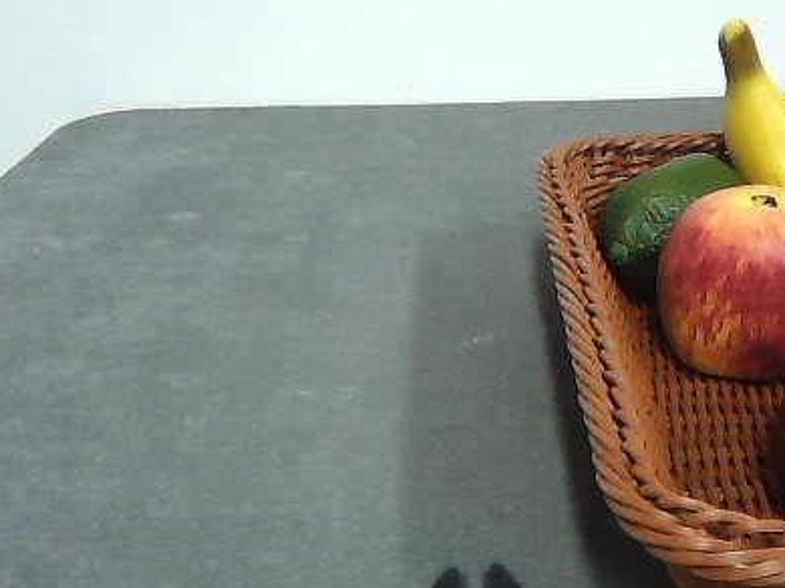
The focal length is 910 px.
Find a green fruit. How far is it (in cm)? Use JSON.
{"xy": [643, 210], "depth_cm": 38.5}
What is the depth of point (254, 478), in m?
0.323
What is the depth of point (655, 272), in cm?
38.2
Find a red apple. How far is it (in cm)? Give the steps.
Location: (753, 266)
Opposite edges: (740, 378), (764, 186)
Size in pixels = sqrt((764 - 740)^2 + (378 - 186)^2) = 193 px
Physical size ≈ 7.1 cm
Distance = focal length * physical size / size in pixels = 910 * 7.1 / 193 = 33.5 cm
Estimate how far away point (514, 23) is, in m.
0.670
